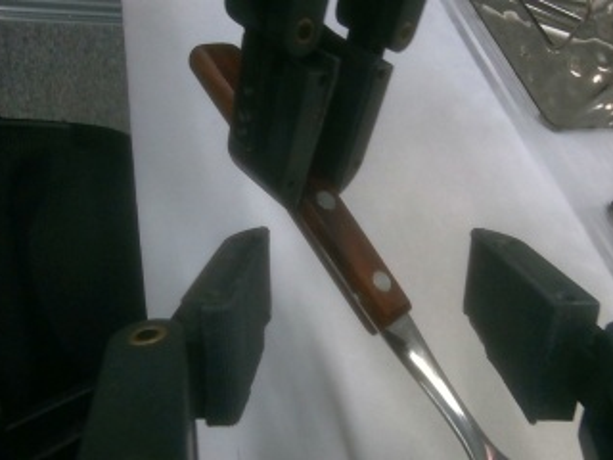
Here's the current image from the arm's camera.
**Question:** Compared to the fork at (357,259), how much farther from the lens is the spot at (175,54) in mm? Number only.
**Answer:** 99

**Question:** Give the 3D distance separating the fork at (357,259) and the spot at (87,52). [mm] Number only.
**Answer:** 1174

**Question:** Work out how far the spot at (514,133) is from the camera's viewpoint. [mm] Number only.
**Answer:** 242

